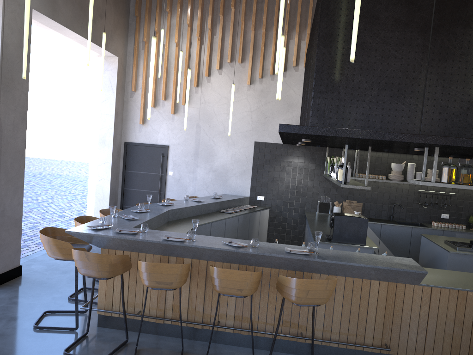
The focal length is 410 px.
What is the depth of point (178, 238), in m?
4.32
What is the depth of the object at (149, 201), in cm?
605.8
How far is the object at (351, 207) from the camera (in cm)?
863.0
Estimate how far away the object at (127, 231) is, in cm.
448.3
